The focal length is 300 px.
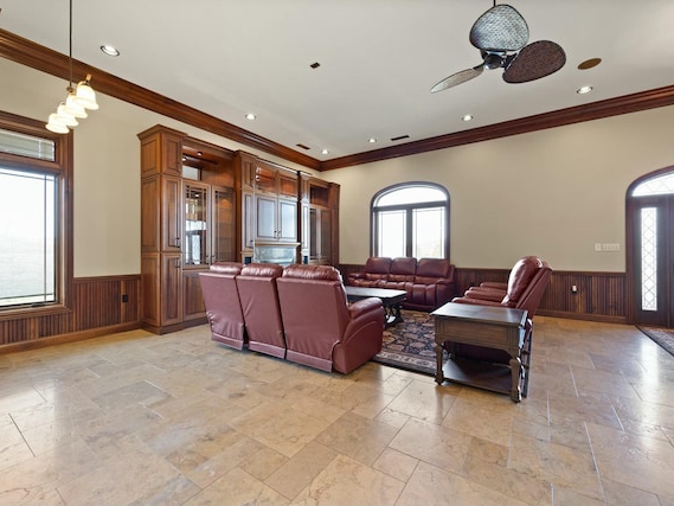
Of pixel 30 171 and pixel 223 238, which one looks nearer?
pixel 30 171

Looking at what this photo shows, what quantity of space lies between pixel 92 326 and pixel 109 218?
1.52 metres

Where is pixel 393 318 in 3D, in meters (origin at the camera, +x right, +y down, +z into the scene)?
(0.98, 1.12, 5.08)

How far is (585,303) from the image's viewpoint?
5.00 meters

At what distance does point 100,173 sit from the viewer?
4.15m

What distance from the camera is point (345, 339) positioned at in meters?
2.77

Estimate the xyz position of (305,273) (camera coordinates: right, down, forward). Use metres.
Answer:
(-0.30, 0.19, 2.81)

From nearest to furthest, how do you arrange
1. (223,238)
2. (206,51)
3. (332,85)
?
1. (206,51)
2. (332,85)
3. (223,238)

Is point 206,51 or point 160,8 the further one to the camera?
point 206,51

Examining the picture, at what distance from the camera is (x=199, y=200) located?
4895 millimetres

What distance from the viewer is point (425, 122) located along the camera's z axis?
5535 millimetres

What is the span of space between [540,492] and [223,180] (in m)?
5.71

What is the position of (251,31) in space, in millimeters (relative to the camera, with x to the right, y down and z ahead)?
(-905, -2352, 3152)

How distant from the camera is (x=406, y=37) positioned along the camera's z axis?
3.25 metres

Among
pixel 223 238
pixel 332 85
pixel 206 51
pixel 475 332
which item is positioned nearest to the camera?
pixel 475 332

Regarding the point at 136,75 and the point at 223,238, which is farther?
the point at 223,238

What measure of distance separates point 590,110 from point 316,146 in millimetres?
5022

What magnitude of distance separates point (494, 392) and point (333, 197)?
6.06 meters

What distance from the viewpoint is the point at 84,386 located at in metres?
2.61

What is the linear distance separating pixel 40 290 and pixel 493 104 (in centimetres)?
698

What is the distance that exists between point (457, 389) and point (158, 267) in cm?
411

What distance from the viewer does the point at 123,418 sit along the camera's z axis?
6.92 ft

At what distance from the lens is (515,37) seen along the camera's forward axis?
230 centimetres
